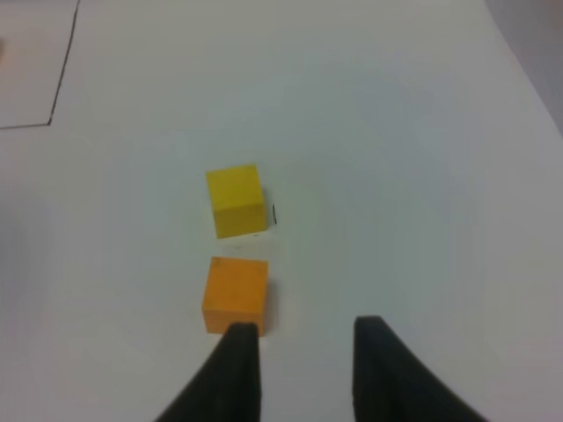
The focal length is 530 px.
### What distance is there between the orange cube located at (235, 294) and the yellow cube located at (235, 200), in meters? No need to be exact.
about 0.08 meters

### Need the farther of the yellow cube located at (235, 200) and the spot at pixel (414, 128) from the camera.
the spot at pixel (414, 128)

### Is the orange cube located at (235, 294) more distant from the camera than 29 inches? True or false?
false

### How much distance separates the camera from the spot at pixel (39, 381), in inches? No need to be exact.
about 14 inches

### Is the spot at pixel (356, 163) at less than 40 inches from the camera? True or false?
true

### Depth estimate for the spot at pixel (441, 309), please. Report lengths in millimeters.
about 398 millimeters

